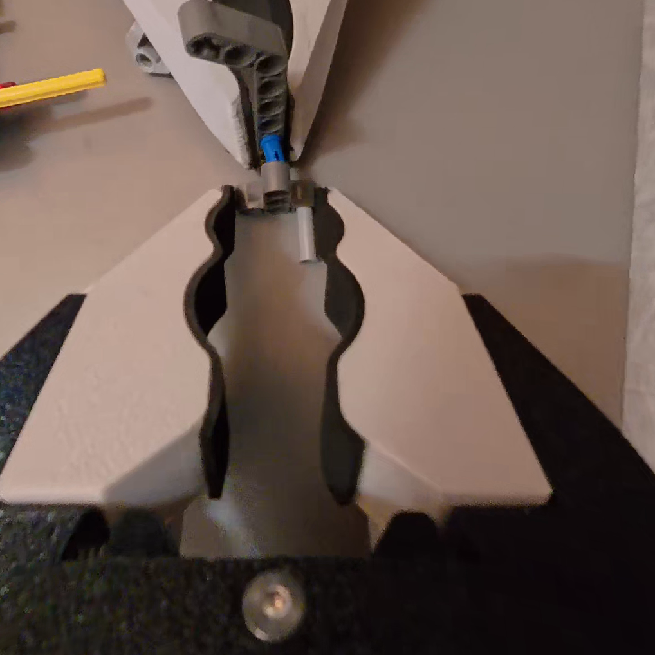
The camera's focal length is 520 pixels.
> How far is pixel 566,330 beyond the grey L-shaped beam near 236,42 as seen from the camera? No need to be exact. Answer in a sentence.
My estimate is 56 mm.
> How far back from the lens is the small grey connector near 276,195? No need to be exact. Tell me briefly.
Around 138 mm.
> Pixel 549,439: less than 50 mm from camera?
nope
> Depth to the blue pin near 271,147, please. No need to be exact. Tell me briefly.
Maybe 132 mm.
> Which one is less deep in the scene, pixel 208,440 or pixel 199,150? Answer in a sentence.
It's pixel 208,440.
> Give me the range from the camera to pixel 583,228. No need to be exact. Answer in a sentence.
Its depth is about 151 mm.
